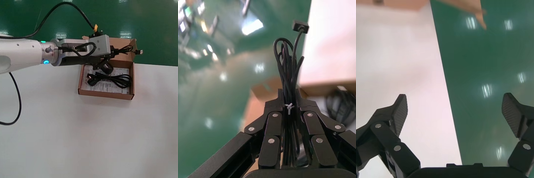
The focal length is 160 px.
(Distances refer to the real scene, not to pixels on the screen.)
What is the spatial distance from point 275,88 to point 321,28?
0.768 ft

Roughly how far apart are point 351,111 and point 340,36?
217 millimetres

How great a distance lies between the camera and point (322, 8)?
503 mm

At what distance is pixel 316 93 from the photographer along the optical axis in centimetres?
37.1

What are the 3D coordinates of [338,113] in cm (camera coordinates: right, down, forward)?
(13.9, 4.8, 30.5)

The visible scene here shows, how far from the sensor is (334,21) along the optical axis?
1.470 feet

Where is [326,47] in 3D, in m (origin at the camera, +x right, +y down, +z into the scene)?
(0.162, -0.111, 0.428)

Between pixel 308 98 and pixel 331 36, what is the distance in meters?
0.192

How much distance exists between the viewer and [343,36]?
0.408 meters

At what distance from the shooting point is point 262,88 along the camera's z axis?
17.72 inches

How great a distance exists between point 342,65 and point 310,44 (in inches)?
5.36

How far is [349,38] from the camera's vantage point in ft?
1.287

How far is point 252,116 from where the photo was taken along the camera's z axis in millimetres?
491

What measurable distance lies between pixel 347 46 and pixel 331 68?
67 mm

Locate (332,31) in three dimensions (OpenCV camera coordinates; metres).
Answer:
(0.183, -0.159, 0.437)

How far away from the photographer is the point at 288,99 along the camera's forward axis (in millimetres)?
154

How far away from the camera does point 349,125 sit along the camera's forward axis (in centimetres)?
30.6
